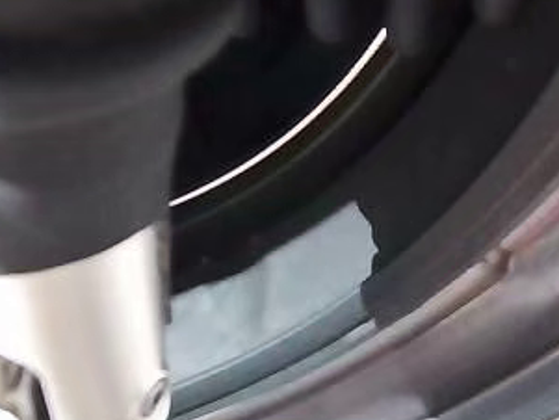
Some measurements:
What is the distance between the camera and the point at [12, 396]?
8.1 cm
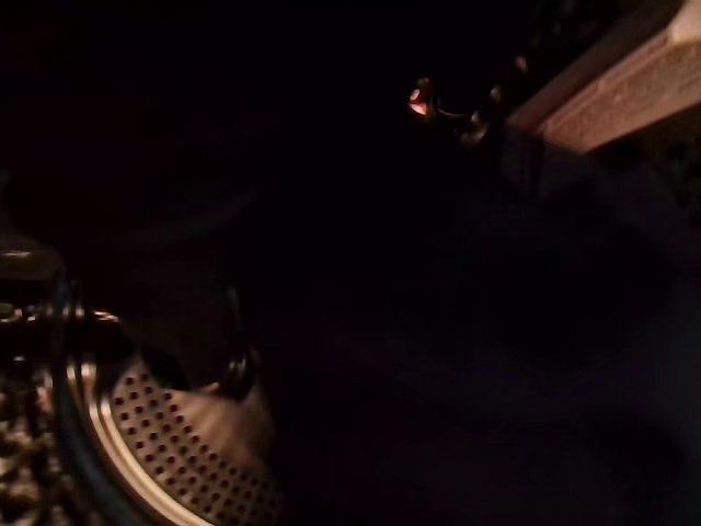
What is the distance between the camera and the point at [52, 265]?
11.9 cm
